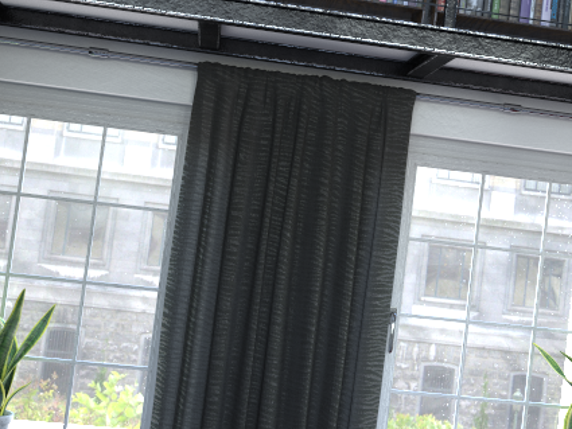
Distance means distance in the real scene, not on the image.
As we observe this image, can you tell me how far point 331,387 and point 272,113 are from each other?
1185 mm

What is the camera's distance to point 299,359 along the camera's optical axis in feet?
16.7

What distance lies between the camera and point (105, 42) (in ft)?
16.9

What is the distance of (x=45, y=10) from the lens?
5037mm

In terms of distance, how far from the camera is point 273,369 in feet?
16.6

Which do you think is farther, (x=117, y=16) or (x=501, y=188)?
(x=501, y=188)

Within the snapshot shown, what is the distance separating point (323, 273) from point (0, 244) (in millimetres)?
1381

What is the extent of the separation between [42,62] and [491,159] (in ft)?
6.58

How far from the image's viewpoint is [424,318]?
5.36 meters

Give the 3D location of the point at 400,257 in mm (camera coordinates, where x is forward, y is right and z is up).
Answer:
(5343, 513, -193)

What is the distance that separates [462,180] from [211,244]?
1.19 meters

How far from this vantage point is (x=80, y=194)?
5.28 meters

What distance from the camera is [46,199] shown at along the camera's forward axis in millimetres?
5273

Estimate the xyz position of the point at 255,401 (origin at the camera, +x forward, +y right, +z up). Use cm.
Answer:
(511, -12, -78)

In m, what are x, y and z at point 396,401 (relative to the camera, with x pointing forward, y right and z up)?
(5.37, 0.50, -0.84)

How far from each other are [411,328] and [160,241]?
117cm

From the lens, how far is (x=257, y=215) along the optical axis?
5.10 m

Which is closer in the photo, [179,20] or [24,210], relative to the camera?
[179,20]

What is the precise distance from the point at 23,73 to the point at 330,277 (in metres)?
1.54

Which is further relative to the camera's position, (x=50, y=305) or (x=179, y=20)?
(x=50, y=305)

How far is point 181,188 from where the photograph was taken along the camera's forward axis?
5117 mm
